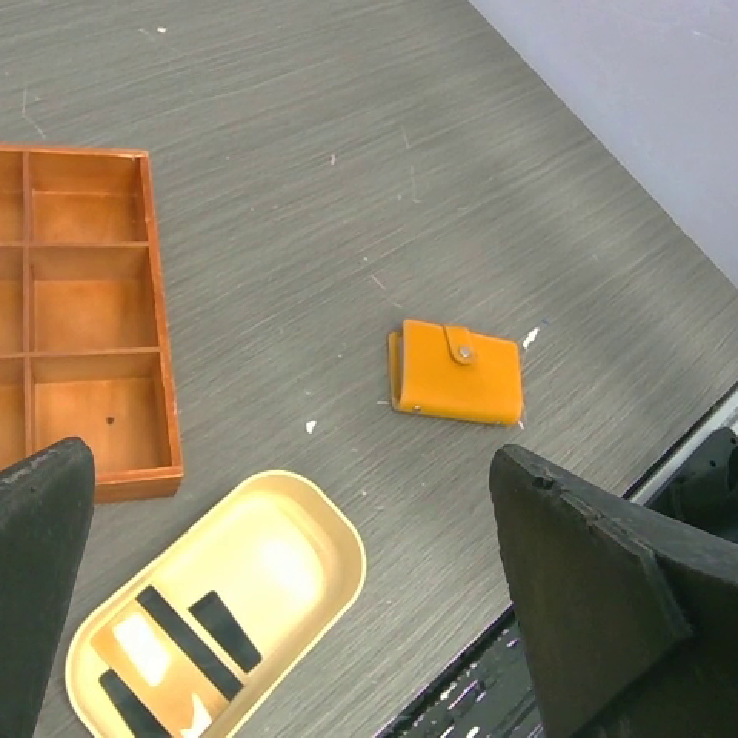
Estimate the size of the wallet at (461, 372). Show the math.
Actual size ~ 11.1 cm
Opposite edges: (389, 363), (520, 381)
Size in pixels = sqrt((520 - 389)**2 + (381 - 363)**2) = 132 px
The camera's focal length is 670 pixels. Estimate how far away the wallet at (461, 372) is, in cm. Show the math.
Distance = focal length * actual size / size in pixels = 670 * 11.1 / 132 = 56.3 cm
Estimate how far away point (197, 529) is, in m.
0.424
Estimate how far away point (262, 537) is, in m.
0.450
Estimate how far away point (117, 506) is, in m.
0.438
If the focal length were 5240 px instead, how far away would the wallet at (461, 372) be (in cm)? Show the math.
Distance = focal length * actual size / size in pixels = 5240 * 11.1 / 132 = 440.6 cm
